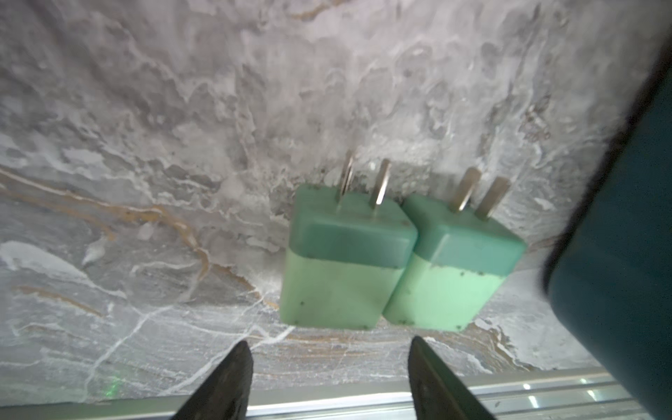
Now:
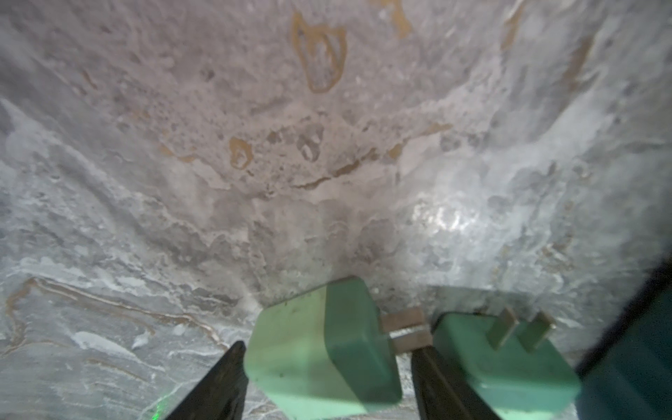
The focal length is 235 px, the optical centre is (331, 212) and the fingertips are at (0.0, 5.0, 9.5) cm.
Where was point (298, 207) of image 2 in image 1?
[294, 47]
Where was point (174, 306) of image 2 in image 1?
[140, 194]
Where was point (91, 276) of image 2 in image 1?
[27, 148]
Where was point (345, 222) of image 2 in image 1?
[344, 70]
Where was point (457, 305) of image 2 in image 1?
[449, 184]
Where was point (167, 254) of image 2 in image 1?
[134, 113]
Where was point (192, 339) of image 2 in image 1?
[163, 245]
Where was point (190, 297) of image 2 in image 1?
[161, 180]
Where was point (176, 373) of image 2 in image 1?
[141, 300]
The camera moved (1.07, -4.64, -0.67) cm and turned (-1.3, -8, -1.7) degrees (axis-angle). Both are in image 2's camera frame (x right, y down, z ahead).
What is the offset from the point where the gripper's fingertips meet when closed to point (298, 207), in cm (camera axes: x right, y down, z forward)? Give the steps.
Match in image 1: (294, 47)
Lens distortion: small
With the camera's turn undone = (294, 47) rotated by (1.3, 8, 1.7) degrees = (332, 40)
Disparity in y = 40 - 207 = -167 px
Pixels from centre = 40 - 212 = -172 px
Depth = (focal length * move down - pixels from centre * move ahead) / disparity = (235 * (-4.64) - (-172) * (-0.67)) / (-167) = (-1090.4 - 115.24) / (-167) = -1205.64 / (-167) = 7.2 cm
Right of the camera = (x - centre x) * depth / focal length = (298 - 331) * 7.2 / 235 = -1.0 cm
Down from the camera = (y - centre y) * depth / focal length = (207 - 212) * 7.2 / 235 = -0.2 cm
From the fingertips = (right, down, depth) - fingertips = (-1.0, -0.2, 7.2) - (0.0, 5.0, 9.5) = (-1.0, -5.2, -2.3) cm
Between the fingers? no
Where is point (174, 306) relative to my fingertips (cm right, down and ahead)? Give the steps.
Match in image 1: (140, 194)
Lens distortion: small
With the camera's turn undone = (140, 194) rotated by (1.3, 8, 1.7) degrees = (190, 186)
Disparity in y = 186 - 306 = -120 px
Pixels from centre = 186 - 212 = -26 px
Depth = (focal length * move down - pixels from centre * move ahead) / disparity = (235 * (-4.64) - (-26) * (-0.67)) / (-120) = (-1090.4 - 17.42) / (-120) = -1107.82 / (-120) = 9.2 cm
Right of the camera ~ -6.2 cm
Down from the camera ~ 3.4 cm
From the fingertips = (right, down, depth) - fingertips = (-6.2, 3.4, 9.2) - (0.0, 5.0, 9.5) = (-6.2, -1.6, -0.3) cm
Between the fingers? no
